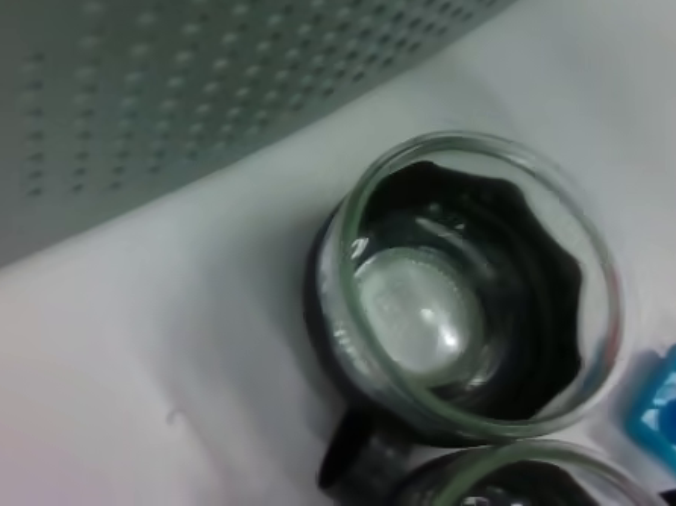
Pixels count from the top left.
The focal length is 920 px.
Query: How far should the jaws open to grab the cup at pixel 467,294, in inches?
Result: 3.3 inches
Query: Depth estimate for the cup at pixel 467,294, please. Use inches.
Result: 10.6 inches
